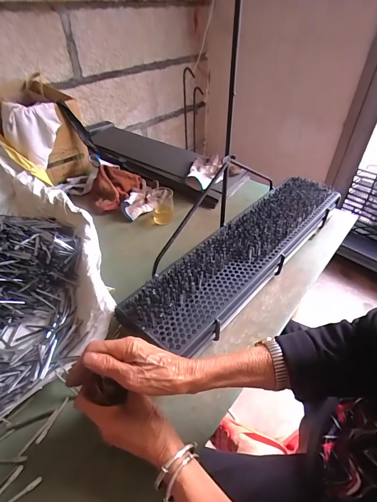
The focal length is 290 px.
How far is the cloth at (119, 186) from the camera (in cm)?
83.1
